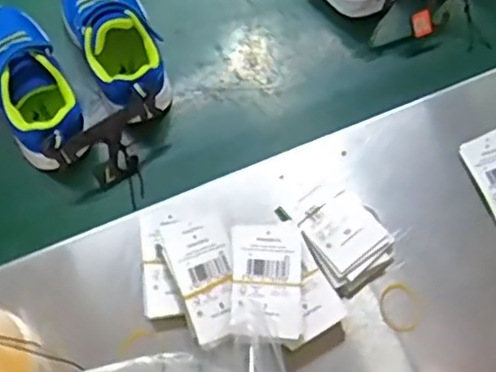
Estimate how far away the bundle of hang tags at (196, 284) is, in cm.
48.6
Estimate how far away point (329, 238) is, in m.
0.494
